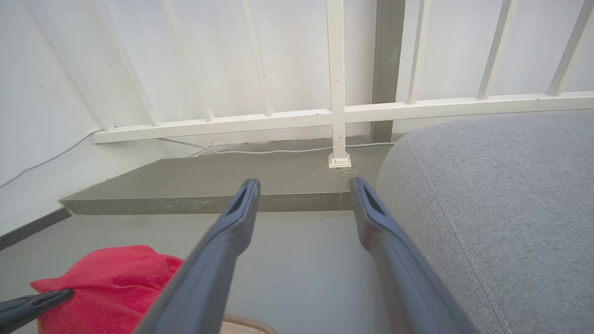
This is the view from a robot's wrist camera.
point (46, 39) depth from viewpoint - 23.4 in
point (94, 177) or point (112, 290) nearer camera - Point (112, 290)
point (204, 41) camera depth - 31.0 in
measured distance point (458, 191) to point (46, 39) - 40.3 in
point (422, 228) depth (from camera) - 10.0 in
